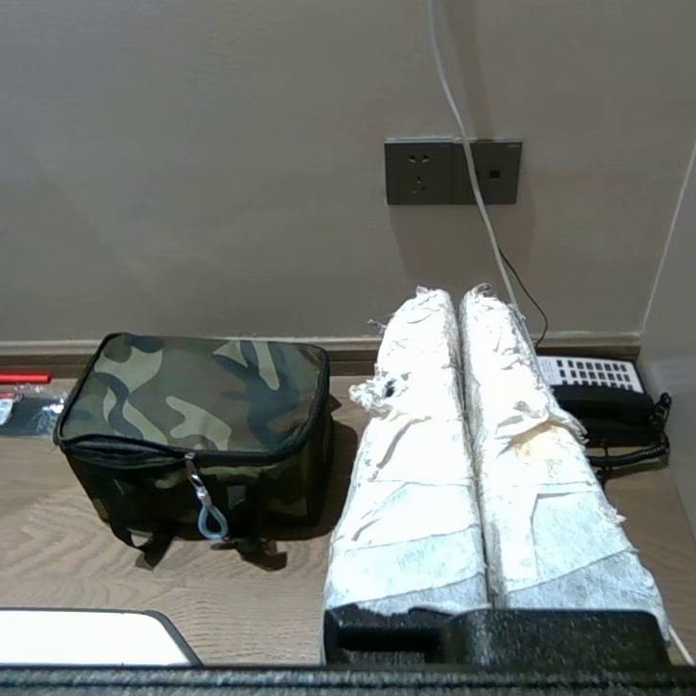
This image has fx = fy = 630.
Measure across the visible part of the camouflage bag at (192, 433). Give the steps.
True size ~ 25.0 cm
Opposite edges: (188, 528), (197, 338)
Size in pixels = sqrt((197 - 188)**2 + (528 - 338)**2) = 190 px
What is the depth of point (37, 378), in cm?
105.2
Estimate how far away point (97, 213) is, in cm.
85.7
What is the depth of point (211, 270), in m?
0.925
